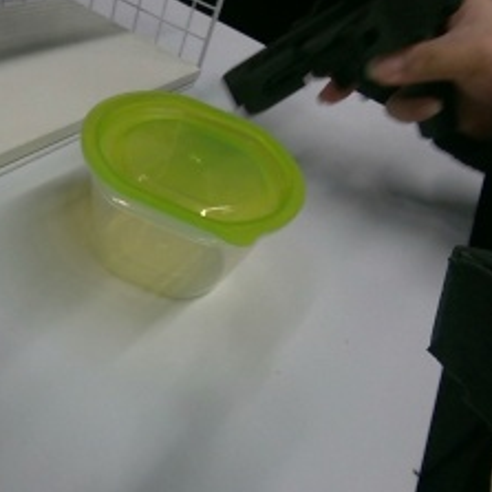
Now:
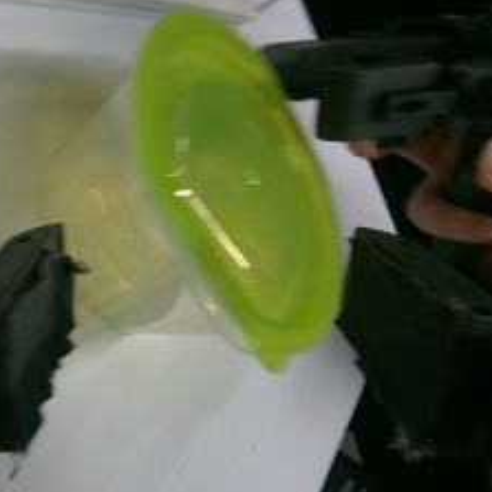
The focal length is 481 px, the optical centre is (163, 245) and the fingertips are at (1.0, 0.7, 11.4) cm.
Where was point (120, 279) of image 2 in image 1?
[170, 272]
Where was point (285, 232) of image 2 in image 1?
[244, 171]
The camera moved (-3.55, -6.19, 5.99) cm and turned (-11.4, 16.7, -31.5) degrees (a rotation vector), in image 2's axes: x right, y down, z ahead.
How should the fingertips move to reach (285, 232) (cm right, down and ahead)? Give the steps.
Same point in image 1: (244, 171)
Lens distortion: small
Without the rotation = (244, 171) rotated by (11.4, -16.7, 31.5) degrees = (164, 93)
Shift in y = 93 - 232 = -139 px
Pixels from centre = 93 - 245 = -152 px
Depth = (focal length * move down - pixels from centre * move ahead) / shift = (481 * (-6.19) - (-152) * 5.99) / (-139) = (-2977.39 - (-910.48)) / (-139) = -2066.91 / (-139) = 14.9 cm
Right of the camera = (x - centre x) * depth / focal length = (285 - 163) * 14.9 / 481 = 3.8 cm
Down from the camera = (y - centre y) * depth / focal length = (232 - 245) * 14.9 / 481 = -0.4 cm
From the fingertips = (right, down, depth) - fingertips = (3.8, -0.4, 14.9) - (1.0, 0.7, 11.4) = (2.8, -1.1, 3.5) cm
Between the fingers? no
